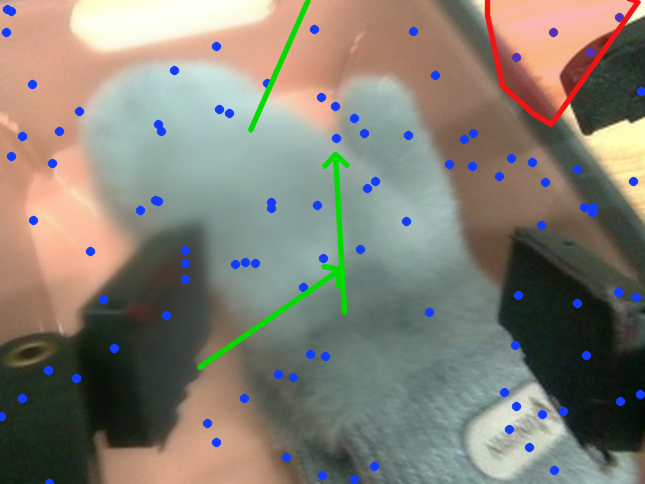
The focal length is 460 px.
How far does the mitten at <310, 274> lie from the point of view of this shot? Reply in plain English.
The camera is 127mm from the mitten at <310, 274>.
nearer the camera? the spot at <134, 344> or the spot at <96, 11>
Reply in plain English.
Should be the spot at <134, 344>.
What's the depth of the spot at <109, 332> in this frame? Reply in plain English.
63mm.
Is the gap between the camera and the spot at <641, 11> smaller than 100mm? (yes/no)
No.
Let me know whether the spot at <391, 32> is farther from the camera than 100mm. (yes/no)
Yes.
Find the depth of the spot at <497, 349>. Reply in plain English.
Looks like 133mm.
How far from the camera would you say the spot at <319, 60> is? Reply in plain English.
The camera is 238mm from the spot at <319, 60>.
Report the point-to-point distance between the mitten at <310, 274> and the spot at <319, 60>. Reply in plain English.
152mm
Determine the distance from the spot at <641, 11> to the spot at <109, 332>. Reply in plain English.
Close to 438mm.
